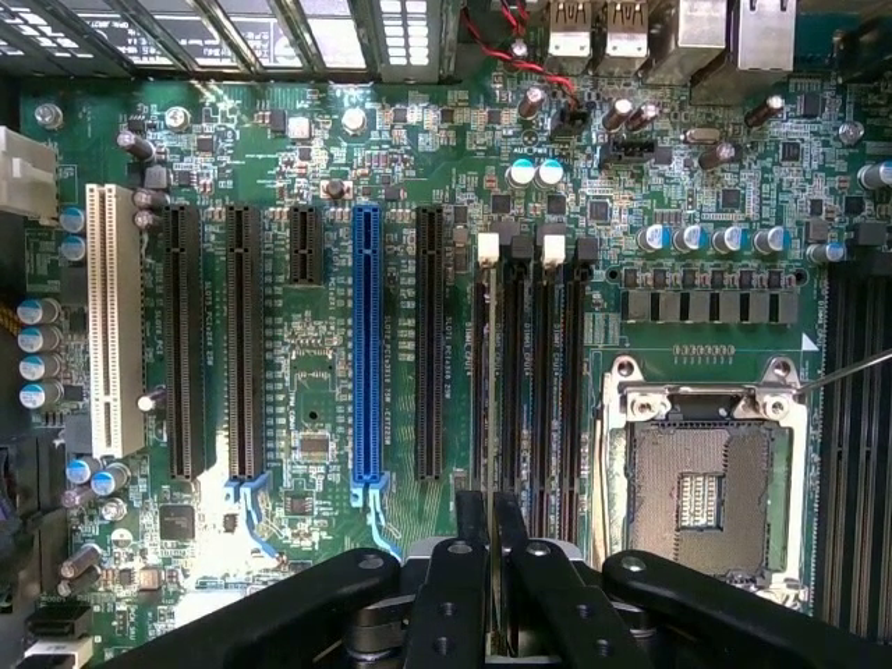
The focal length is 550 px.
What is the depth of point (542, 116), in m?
0.184
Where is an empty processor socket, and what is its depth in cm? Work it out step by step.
Pixel: (697, 489)
Edges: (593, 468), (806, 474)
Apparent span = √((806 - 593)² + (474 - 468)²) = 213 px
Real span ≈ 7.7 cm
Depth = focal length · real span / apparent span = 550 · 7.7 / 213 = 19.9 cm
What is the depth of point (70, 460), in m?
0.182
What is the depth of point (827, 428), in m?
0.193
